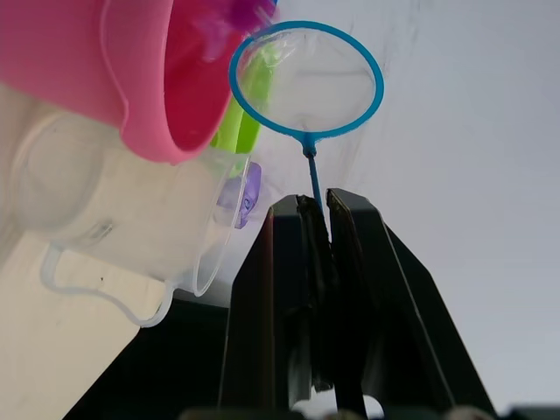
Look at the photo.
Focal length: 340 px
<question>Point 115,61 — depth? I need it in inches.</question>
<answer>4.7 inches</answer>
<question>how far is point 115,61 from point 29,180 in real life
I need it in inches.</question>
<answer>5.4 inches</answer>
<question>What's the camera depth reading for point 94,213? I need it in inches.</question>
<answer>8.8 inches</answer>
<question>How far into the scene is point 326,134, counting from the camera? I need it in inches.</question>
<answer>6.6 inches</answer>
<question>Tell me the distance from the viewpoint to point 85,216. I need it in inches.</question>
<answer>8.8 inches</answer>
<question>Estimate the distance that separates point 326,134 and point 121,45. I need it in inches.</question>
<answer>3.7 inches</answer>
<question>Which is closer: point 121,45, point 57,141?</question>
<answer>point 121,45</answer>
